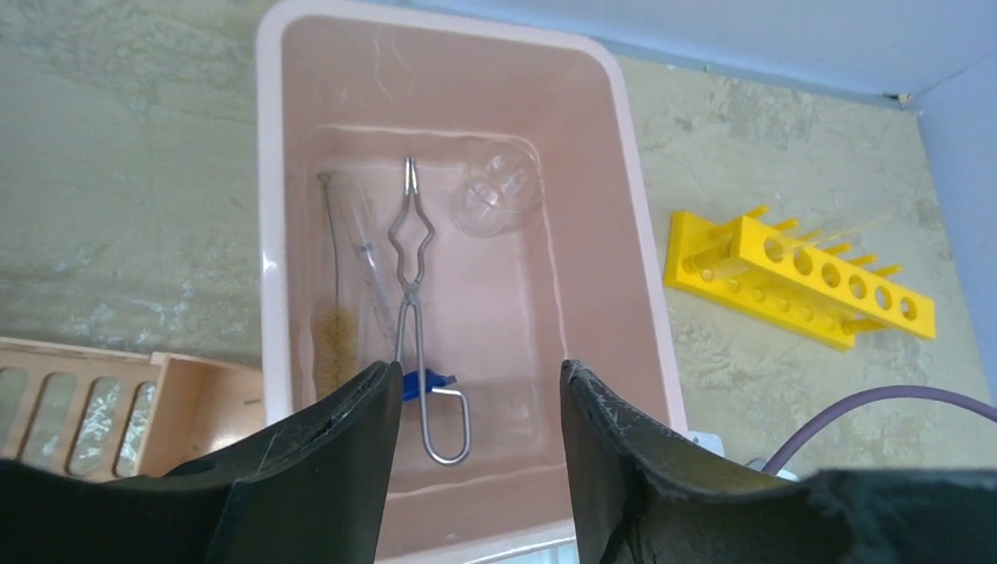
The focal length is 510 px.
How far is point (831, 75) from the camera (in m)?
0.631
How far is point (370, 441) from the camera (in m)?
0.112
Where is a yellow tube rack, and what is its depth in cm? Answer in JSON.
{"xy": [840, 304], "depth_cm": 42.9}
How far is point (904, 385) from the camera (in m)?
0.557
